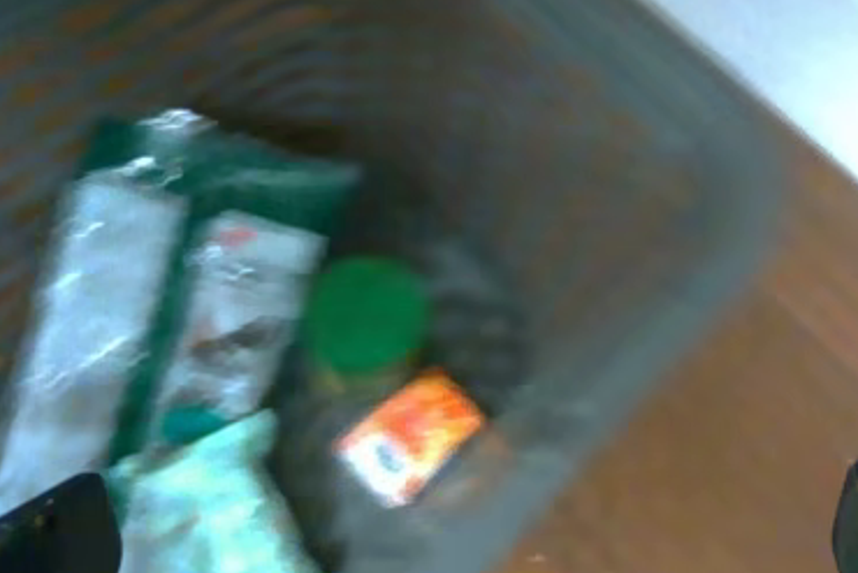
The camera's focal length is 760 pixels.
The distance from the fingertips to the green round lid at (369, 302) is 33.7 cm.
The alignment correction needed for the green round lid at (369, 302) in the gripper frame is 6.4 cm left and 14.3 cm down.
